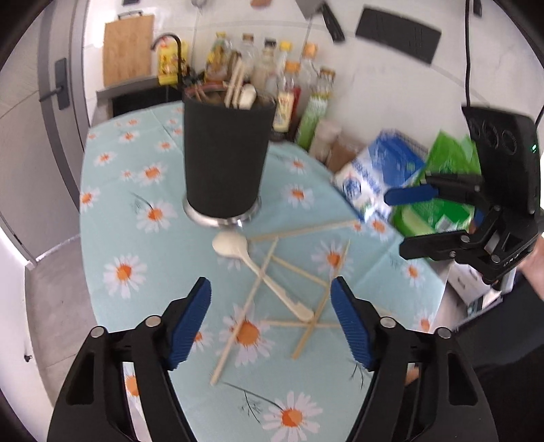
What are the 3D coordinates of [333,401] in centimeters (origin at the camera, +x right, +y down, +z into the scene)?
(6.3, 18.2, 15.6)

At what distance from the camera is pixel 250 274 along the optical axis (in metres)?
0.241

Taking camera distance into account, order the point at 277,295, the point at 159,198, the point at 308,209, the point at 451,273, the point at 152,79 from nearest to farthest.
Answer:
the point at 277,295 → the point at 159,198 → the point at 308,209 → the point at 451,273 → the point at 152,79

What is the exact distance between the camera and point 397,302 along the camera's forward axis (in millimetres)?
251

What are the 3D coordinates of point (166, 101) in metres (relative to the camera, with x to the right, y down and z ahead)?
(-0.544, -0.641, 0.832)

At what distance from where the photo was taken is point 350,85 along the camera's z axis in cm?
35.6

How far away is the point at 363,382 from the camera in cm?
17.2

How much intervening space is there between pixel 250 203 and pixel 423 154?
306 mm

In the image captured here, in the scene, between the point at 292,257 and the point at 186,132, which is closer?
the point at 186,132

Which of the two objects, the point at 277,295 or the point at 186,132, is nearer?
the point at 186,132

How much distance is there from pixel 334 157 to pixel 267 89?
0.855ft

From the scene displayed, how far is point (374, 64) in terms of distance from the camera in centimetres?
28.9

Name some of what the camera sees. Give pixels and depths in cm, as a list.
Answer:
- white spoon [258,269]: 24.1 cm
- loose chopsticks [242,318]: 20.3 cm

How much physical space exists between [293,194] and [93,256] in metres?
0.325

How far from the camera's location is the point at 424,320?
0.236m

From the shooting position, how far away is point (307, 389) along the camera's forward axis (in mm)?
164

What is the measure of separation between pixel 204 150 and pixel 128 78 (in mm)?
1006

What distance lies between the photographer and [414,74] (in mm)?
241
